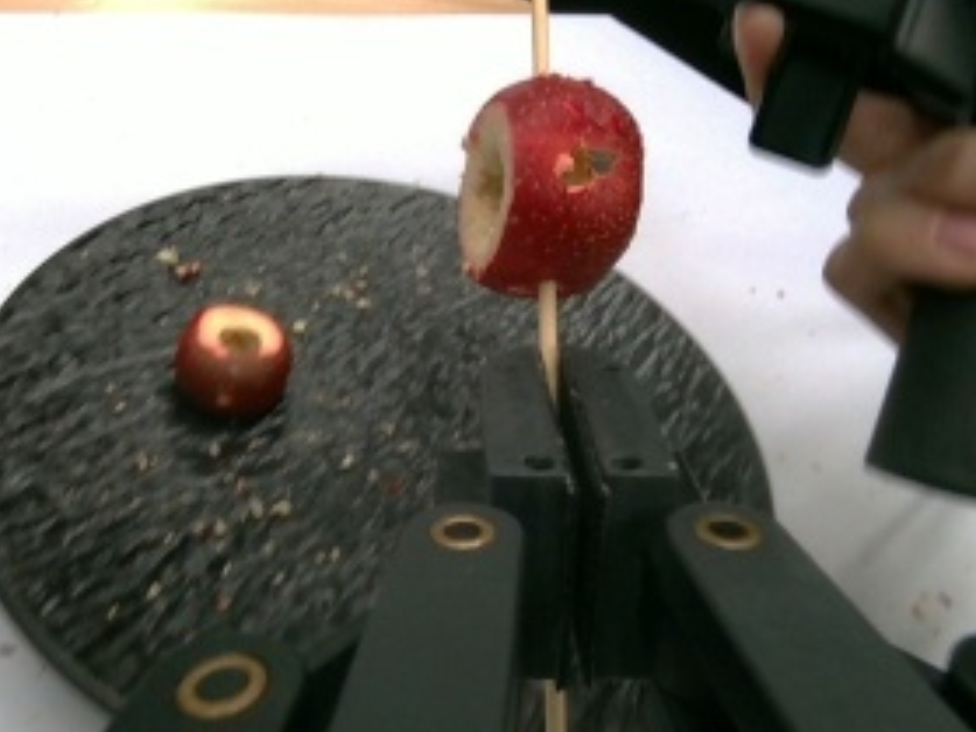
check: width of the small red fruit near 232,358 < 0.012 m?
Nope
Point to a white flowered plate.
White flowered plate not found
Find a plate and give the pixel.
78,474
